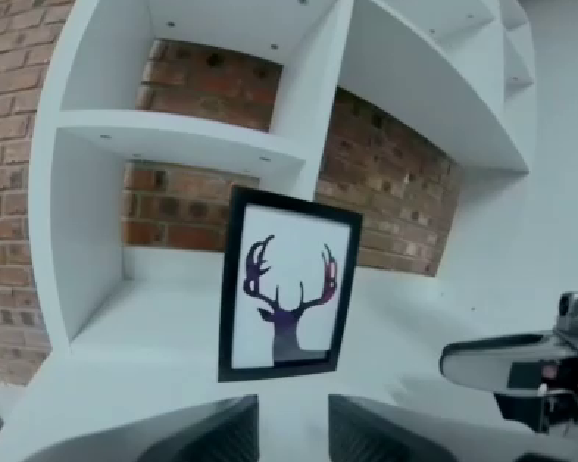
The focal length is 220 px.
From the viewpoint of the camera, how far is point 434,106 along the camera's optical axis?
445mm

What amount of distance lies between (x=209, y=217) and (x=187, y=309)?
248mm

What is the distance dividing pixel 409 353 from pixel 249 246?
1.070ft

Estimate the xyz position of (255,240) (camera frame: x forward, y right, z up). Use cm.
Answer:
(21.9, -3.3, -0.9)

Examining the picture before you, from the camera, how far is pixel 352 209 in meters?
0.648

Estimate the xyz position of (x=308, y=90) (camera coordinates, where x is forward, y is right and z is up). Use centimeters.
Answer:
(27.4, 2.3, 18.0)

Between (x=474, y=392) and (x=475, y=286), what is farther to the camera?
(x=475, y=286)

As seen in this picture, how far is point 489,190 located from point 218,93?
2.731 ft

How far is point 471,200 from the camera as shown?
2.165 feet

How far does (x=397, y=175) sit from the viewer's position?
2.260 feet

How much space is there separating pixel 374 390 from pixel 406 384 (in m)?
0.058

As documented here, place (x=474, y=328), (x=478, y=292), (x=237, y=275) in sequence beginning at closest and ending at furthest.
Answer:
(x=237, y=275) < (x=474, y=328) < (x=478, y=292)

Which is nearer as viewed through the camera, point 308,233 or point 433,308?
point 308,233

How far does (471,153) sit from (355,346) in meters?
0.685

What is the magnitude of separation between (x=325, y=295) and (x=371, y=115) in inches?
23.38

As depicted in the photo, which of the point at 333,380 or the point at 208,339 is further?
the point at 208,339

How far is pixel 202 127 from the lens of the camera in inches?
8.03

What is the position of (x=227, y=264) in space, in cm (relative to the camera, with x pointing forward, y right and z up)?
(20.9, -6.0, -3.0)

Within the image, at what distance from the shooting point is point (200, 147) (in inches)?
10.15

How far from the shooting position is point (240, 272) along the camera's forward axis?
213 mm

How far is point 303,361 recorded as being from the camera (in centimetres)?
23.2

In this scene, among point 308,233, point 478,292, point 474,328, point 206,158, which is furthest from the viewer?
point 478,292

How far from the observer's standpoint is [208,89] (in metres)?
0.469
